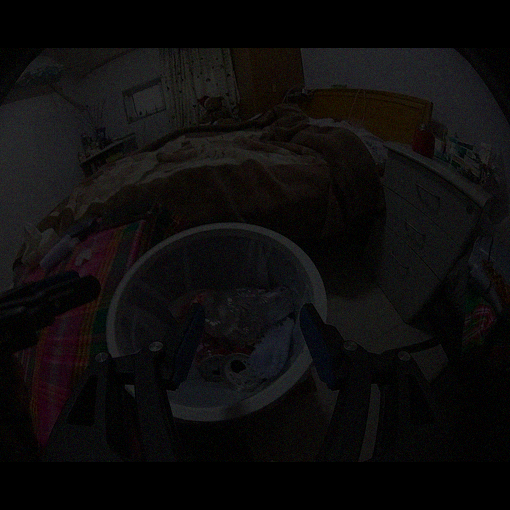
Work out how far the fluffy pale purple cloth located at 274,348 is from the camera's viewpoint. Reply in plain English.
It's roughly 16.9 centimetres from the lens.
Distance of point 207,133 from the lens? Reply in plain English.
I'd estimate 120.4 centimetres.
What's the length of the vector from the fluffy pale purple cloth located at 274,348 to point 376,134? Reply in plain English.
Close to 116.3 centimetres.
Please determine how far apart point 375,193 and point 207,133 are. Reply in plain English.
I get 120.5 centimetres.
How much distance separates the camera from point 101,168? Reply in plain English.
Somewhere near 117.5 centimetres.
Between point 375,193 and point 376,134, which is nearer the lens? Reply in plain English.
Point 375,193 is closer.
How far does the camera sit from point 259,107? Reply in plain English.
It's 143.4 centimetres away.
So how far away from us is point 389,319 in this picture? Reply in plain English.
60.6 centimetres, roughly.
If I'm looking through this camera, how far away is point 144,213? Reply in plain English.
It's 33.6 centimetres away.
